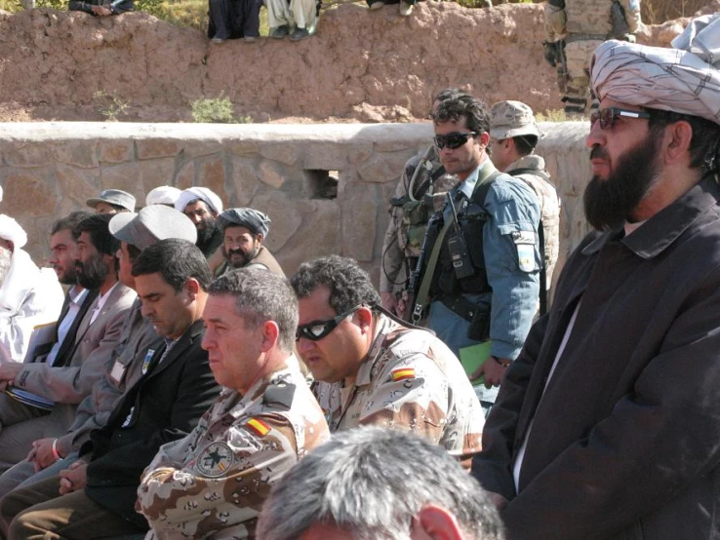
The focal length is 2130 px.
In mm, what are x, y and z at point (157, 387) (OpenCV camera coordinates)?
(-730, 424, 7680)

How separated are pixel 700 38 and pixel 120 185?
10.4 m

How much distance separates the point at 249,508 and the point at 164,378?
71.0 inches

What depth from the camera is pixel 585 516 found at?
427 cm

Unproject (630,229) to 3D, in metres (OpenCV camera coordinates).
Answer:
(0.60, -0.09, 4.71)

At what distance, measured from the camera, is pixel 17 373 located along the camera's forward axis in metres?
9.91

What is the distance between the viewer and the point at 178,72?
84.2 ft

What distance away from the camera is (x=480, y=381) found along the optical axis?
328 inches

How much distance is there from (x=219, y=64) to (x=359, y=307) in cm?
1921

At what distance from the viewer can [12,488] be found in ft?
29.7

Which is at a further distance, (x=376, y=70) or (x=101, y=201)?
(x=376, y=70)

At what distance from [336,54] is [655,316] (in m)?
20.8

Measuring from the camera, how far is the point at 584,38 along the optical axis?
59.6ft

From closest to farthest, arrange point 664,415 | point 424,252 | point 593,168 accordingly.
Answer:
point 664,415
point 593,168
point 424,252

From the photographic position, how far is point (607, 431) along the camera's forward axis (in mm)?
4258

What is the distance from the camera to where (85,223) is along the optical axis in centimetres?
1078

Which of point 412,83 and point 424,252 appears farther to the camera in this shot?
point 412,83

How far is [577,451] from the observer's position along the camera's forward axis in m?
4.30

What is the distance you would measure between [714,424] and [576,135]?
7532 mm

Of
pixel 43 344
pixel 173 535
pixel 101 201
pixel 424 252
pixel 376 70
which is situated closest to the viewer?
pixel 173 535

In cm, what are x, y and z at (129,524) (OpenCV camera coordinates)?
(-81, 90, 749)

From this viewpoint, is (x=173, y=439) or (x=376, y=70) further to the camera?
(x=376, y=70)

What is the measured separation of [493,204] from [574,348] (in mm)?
4001
